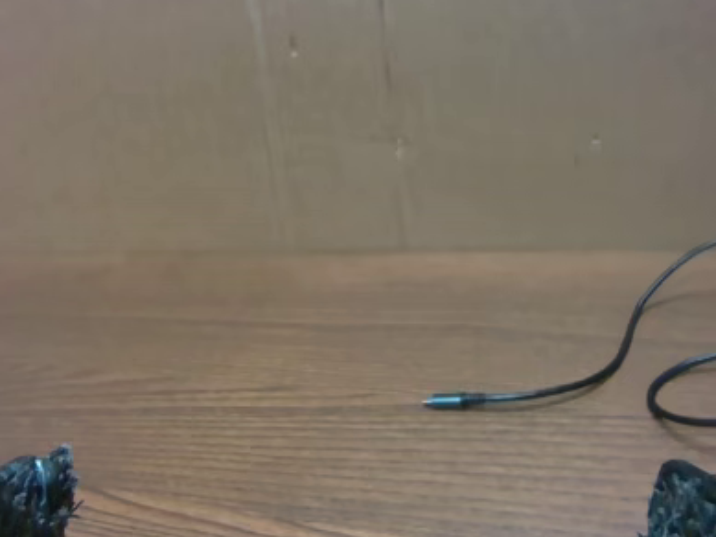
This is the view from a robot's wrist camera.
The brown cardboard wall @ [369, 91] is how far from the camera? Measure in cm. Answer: 60.5 cm
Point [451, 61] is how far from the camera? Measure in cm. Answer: 56.7 cm
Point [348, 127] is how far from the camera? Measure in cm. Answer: 62.8 cm
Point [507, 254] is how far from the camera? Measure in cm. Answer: 62.1 cm
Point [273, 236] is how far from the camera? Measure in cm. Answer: 71.5 cm
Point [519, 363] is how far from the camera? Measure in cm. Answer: 44.4 cm
